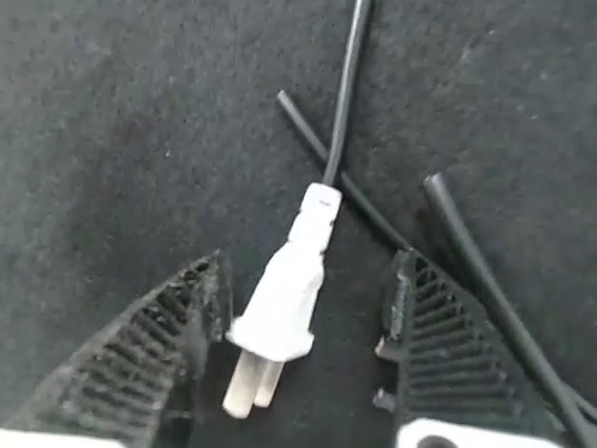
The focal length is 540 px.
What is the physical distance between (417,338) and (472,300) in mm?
17

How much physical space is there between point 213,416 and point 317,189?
0.208 ft

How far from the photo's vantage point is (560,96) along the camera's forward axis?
0.129m

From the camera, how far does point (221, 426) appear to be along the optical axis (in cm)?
14.0

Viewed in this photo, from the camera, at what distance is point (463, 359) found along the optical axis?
99mm

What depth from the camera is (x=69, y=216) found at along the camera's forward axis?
13.7 cm

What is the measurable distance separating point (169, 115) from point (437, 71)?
0.215 feet

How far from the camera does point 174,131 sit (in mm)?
134

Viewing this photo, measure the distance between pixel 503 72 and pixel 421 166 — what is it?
0.093 feet

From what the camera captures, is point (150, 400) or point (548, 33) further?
point (548, 33)

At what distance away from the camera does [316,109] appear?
5.18 inches

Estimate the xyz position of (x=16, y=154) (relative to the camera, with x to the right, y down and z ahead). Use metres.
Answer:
(-0.073, -0.018, 0.137)

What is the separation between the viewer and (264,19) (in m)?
0.130

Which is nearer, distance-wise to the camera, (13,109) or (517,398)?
(517,398)

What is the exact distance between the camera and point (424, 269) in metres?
0.121

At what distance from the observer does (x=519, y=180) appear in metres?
0.131

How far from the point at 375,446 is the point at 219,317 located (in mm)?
52

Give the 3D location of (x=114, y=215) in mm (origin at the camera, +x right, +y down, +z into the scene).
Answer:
(-47, -2, 137)

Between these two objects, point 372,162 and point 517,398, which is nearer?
point 517,398

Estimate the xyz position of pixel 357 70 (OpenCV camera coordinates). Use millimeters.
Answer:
(14, -37, 130)
